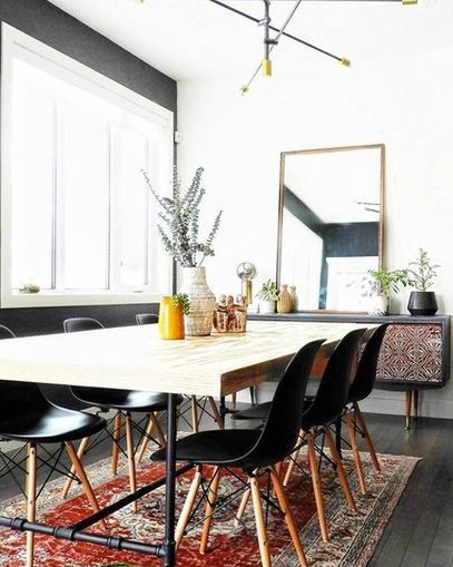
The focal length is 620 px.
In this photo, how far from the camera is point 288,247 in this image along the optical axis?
18.3ft

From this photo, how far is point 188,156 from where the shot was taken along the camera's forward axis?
6058mm

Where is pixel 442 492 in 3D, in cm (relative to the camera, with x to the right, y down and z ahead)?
(108, 105, 309)

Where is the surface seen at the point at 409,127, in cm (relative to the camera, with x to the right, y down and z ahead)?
(154, -131, 513)

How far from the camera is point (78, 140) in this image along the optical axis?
16.2 ft

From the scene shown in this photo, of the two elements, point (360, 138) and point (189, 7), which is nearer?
point (189, 7)

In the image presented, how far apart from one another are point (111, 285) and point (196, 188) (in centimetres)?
267

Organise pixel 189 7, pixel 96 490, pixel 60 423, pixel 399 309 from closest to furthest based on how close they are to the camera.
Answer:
pixel 60 423, pixel 96 490, pixel 189 7, pixel 399 309

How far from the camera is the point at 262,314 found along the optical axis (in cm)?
525

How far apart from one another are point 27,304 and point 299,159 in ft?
8.92

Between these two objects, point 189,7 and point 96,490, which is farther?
point 189,7

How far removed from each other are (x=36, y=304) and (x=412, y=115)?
3344 mm

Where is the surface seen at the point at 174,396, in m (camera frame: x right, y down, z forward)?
(-0.16, 0.35, 1.99)

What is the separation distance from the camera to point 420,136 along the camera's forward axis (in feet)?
16.7

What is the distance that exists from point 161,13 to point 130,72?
3.09 ft

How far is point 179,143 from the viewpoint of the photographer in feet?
20.0

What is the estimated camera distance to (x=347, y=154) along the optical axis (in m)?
5.36

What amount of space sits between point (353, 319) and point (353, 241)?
74cm

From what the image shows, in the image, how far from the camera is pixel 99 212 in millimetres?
5151

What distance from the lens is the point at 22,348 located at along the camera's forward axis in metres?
2.30

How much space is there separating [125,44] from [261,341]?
3368mm

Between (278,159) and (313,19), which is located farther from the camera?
(278,159)

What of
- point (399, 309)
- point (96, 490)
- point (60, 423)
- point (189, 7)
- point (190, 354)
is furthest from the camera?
point (399, 309)
